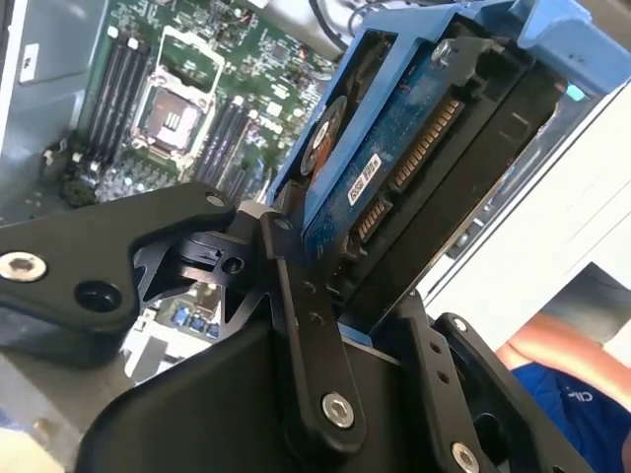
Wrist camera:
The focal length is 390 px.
[INFO] distant one of point 493,423, point 437,457: point 493,423
[INFO] distant one of point 160,317, point 338,361: point 160,317
[INFO] distant one of point 508,129, point 369,156: point 369,156
[INFO] estimated 3D distance, point 493,423 to point 338,361: 0.049 m
[INFO] point 113,356 z distance from camera: 0.067 m
